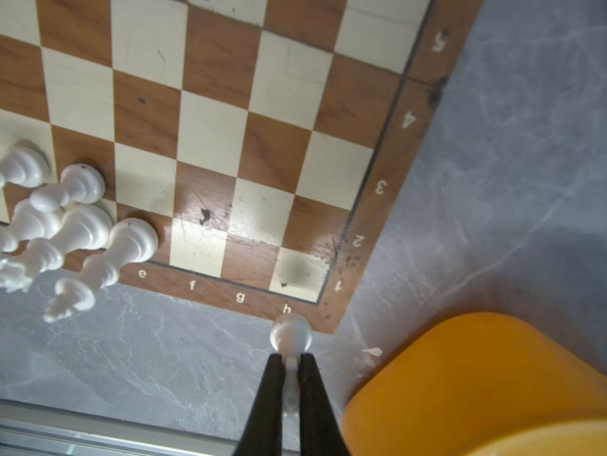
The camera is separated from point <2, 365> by 7 in.
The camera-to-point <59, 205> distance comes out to 4 in.
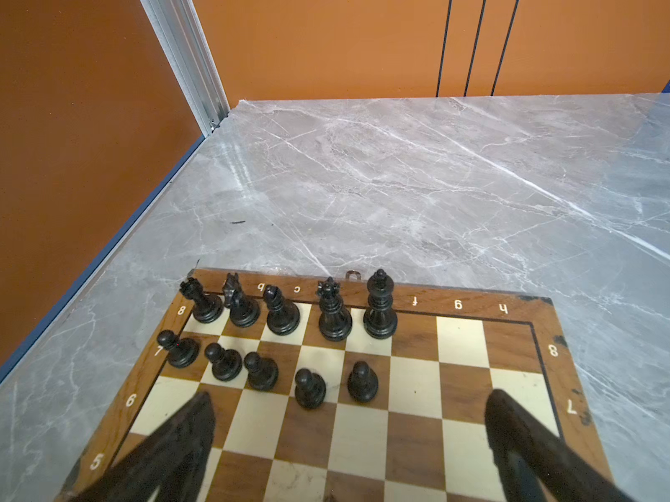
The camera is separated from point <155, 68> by 14 in.
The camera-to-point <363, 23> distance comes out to 14 in.
